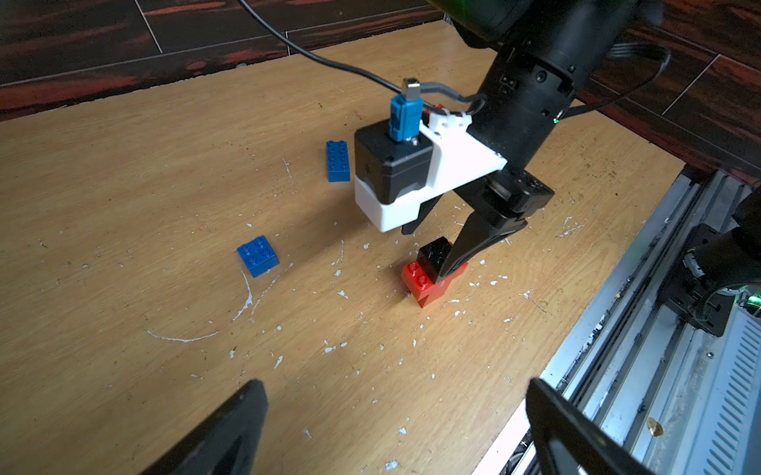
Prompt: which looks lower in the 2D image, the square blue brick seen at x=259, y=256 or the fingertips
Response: the fingertips

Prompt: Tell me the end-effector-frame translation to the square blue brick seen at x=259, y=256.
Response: left by 144 millimetres; down by 62 millimetres; forward by 195 millimetres

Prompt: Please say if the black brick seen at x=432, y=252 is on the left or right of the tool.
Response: right

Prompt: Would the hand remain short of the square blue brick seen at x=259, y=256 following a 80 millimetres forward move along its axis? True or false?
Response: true

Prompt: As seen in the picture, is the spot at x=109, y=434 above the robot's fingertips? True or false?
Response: false

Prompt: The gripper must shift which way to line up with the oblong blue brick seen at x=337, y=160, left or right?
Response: left

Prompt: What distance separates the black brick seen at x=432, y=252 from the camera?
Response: 250 millimetres

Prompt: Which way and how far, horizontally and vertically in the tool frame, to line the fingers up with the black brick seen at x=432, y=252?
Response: right by 42 millimetres; down by 35 millimetres

